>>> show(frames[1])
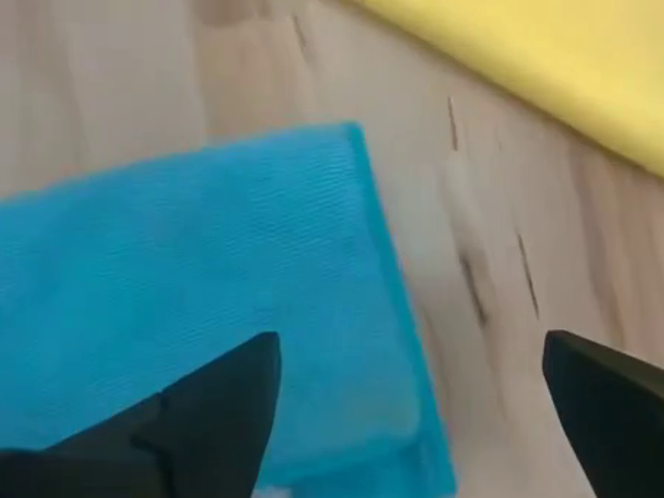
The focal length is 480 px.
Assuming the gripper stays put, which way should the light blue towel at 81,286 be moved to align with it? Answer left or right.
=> right
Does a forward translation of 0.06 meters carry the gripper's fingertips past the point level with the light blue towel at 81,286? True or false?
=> true
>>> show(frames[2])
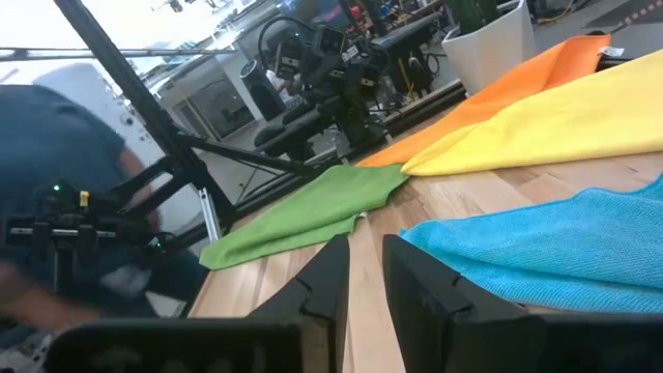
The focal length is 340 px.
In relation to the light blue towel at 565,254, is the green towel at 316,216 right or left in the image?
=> left
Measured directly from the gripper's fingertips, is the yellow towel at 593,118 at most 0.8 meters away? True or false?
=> true
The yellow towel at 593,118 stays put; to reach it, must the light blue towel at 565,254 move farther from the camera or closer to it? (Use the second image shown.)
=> farther
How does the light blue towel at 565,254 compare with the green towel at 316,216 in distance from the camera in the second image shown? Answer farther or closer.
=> closer
